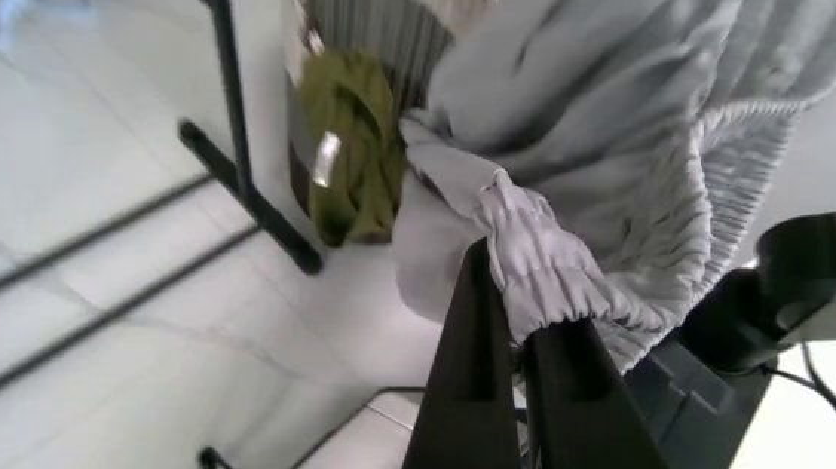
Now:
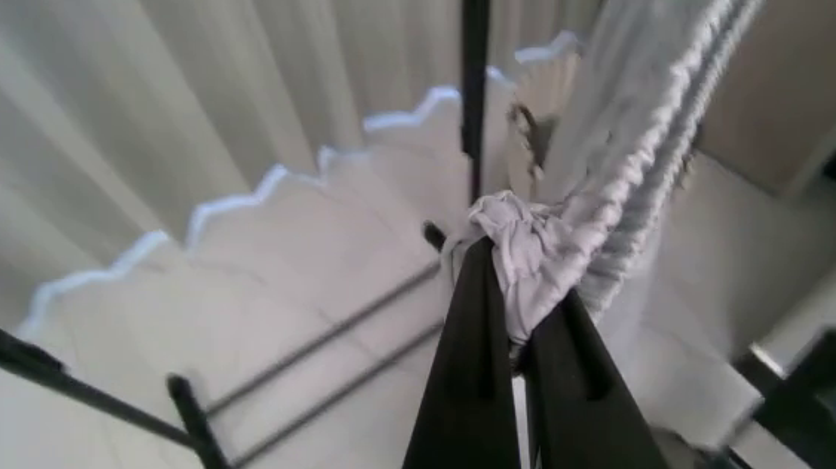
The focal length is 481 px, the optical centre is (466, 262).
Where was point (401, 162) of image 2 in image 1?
[149, 31]
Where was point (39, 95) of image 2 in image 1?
out of view
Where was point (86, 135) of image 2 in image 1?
out of view
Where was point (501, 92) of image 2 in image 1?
out of view
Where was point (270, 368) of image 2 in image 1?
out of view
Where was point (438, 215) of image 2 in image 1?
[204, 112]
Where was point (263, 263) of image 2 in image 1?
out of view
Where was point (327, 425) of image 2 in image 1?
out of view
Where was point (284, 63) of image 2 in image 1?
out of view
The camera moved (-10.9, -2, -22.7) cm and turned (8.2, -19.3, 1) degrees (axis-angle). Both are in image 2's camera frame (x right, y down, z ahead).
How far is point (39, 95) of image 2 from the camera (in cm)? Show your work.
Same point in image 1: out of view, so can't triangulate
Depth: about 92.0 cm
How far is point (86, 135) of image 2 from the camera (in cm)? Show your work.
Same point in image 1: out of view, so can't triangulate
Depth: about 101.2 cm
